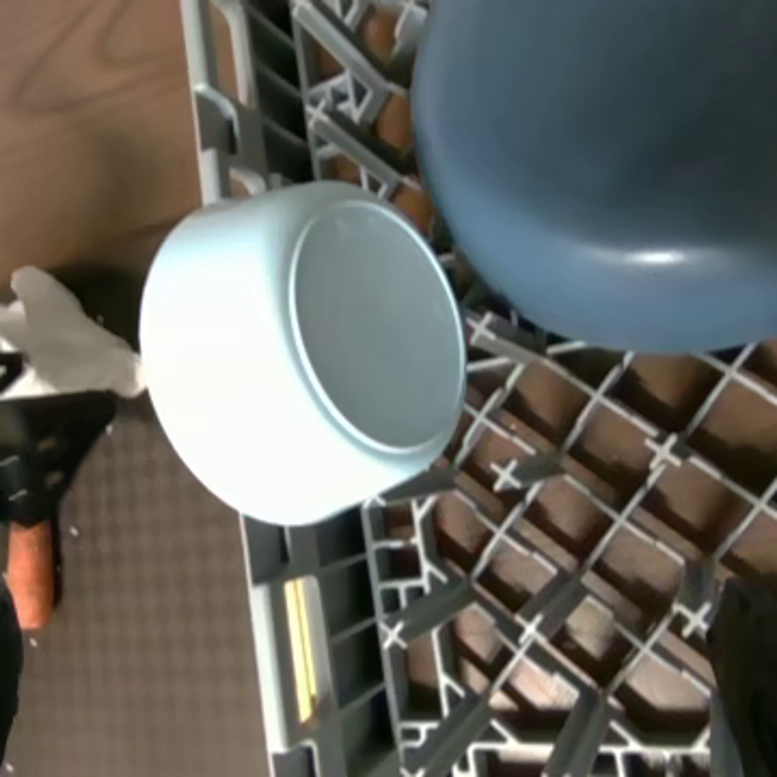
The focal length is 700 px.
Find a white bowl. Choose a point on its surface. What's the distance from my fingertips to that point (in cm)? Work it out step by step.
Where the fingertips would meet: pixel (371, 642), depth ≈ 9.5 cm
White bowl: pixel (301, 320), depth ≈ 18.9 cm
Forward = object depth - fingertip depth = 18.9 - 9.5 = 9.4 cm
Right of the fingertips ≈ -1.9 cm
Down from the fingertips ≈ -5.2 cm
Distance = √(forward² + right² + down²) = √(9.4² + (-1.9)² + (-5.2)²) = 10.9 cm
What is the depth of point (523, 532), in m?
0.33
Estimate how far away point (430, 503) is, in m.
0.34
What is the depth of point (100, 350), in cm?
45.2
